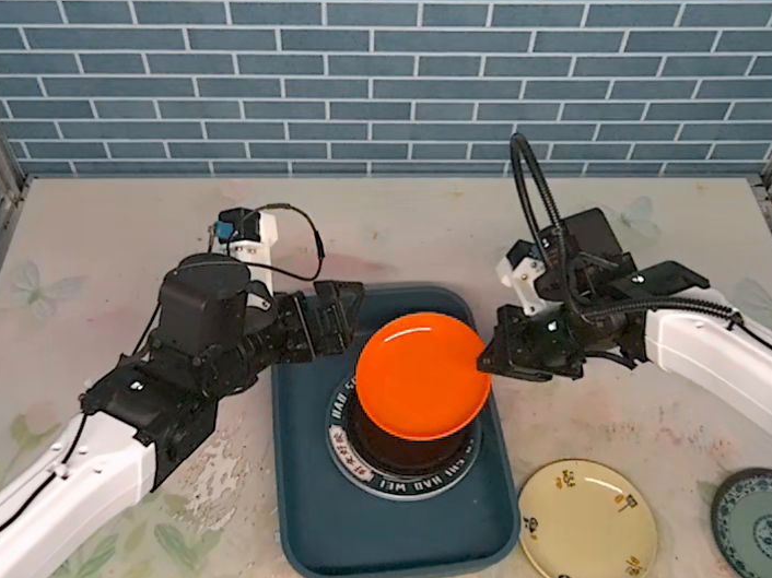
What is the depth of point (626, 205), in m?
1.226
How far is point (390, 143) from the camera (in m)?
1.237
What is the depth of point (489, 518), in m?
0.892
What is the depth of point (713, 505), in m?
0.902
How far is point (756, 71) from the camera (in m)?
1.136
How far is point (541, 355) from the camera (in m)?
0.792
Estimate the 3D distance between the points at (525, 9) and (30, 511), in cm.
85.0
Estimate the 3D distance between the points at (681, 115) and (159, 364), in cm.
90.1
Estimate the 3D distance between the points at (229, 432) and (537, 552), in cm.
38.0
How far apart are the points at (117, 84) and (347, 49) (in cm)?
33.8
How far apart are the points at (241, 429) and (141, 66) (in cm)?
53.2
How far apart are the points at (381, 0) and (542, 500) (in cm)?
65.0
